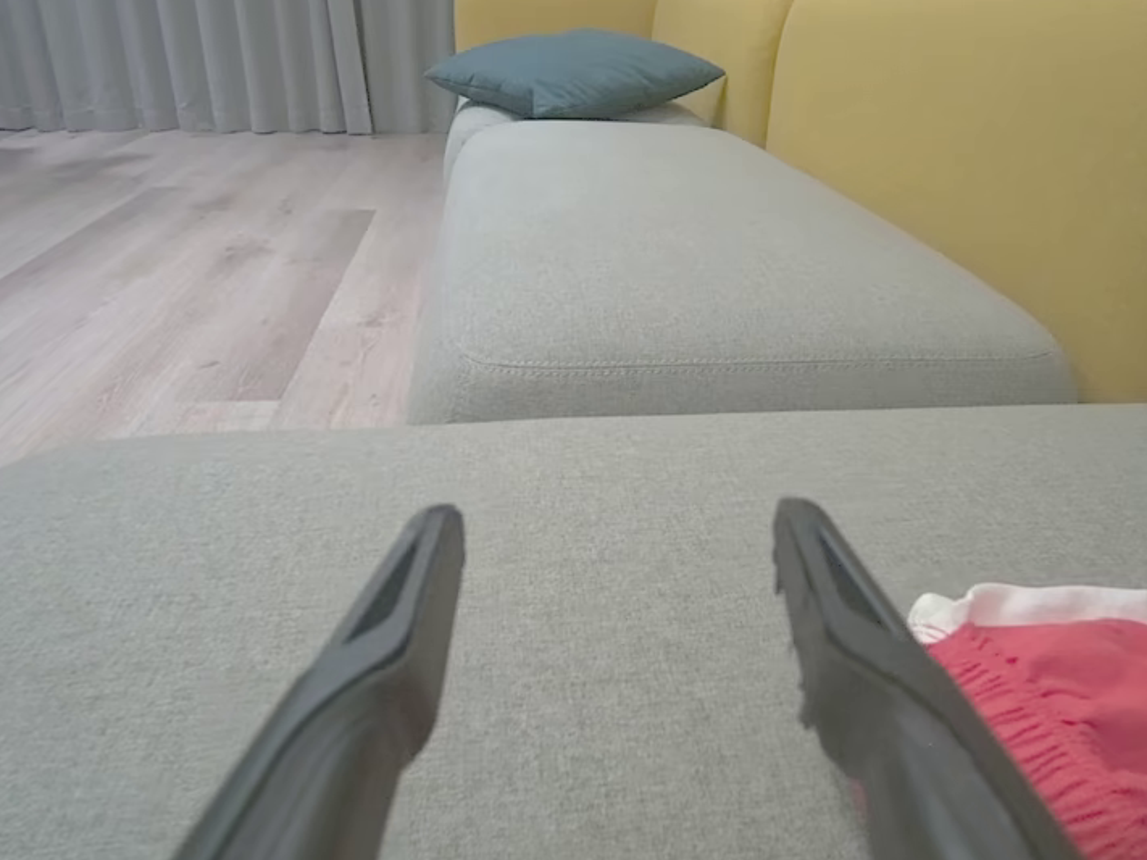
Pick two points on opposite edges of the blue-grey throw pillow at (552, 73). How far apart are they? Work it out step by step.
Real size ~ 66.4 cm
Endpoints: (426, 72), (726, 76)
Size in the image = sqrt((726 - 426)**2 + (76 - 72)**2) = 300 px
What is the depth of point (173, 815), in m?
0.21
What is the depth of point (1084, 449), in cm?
41.2
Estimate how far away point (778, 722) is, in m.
0.24
